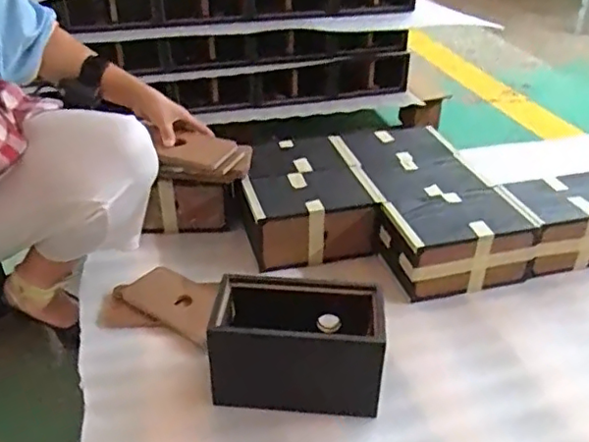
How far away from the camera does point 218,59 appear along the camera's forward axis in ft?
4.917

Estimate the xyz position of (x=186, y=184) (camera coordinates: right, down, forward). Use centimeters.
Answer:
(-19.1, -6.5, 105.1)

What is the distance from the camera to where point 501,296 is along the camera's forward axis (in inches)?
38.33

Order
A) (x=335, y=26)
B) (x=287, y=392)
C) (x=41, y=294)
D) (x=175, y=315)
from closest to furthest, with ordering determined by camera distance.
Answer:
(x=287, y=392)
(x=175, y=315)
(x=41, y=294)
(x=335, y=26)

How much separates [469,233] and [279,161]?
1.306 feet

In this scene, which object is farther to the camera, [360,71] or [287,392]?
[360,71]

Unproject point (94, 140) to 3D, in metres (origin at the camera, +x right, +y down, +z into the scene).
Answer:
(-0.295, -0.118, 0.881)

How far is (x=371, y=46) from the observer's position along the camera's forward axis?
5.301 ft

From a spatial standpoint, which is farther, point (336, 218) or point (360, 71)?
point (360, 71)

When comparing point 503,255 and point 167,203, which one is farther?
point 167,203

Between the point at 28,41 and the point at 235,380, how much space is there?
647mm

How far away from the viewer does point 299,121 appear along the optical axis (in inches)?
61.91

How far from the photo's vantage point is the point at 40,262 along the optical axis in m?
1.015

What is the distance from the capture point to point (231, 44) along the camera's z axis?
147.3 centimetres

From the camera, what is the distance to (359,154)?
1.217 metres

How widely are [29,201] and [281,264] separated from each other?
0.405m

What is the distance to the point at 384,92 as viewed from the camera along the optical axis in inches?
65.40

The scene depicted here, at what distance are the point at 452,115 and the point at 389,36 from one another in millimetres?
488

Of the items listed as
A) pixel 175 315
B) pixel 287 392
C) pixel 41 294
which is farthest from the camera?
pixel 41 294

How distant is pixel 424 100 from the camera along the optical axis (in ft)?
5.542

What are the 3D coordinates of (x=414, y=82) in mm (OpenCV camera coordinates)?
(341, -394, 1690)

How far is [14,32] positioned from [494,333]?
87.4cm

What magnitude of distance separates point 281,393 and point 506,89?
177.5 cm
